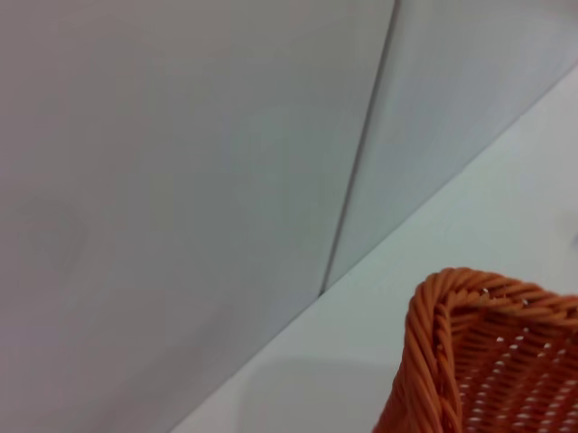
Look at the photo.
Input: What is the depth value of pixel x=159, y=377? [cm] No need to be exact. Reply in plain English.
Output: In this image, the depth of pixel x=159, y=377 is roughly 27 cm.
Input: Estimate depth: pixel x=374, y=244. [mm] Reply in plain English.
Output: The range from the camera to pixel x=374, y=244 is 419 mm.
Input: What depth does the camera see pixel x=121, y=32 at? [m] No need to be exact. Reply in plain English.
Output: In this image, the depth of pixel x=121, y=32 is roughly 0.14 m.
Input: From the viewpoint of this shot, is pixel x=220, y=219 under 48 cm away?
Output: yep
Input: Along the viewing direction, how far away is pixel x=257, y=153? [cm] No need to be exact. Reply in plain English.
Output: Pixel x=257, y=153 sits 22 cm from the camera.
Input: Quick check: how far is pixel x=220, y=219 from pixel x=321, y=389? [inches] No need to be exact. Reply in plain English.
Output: Measured in 3D, the distance from pixel x=220, y=219 to pixel x=321, y=389 is 7 in.
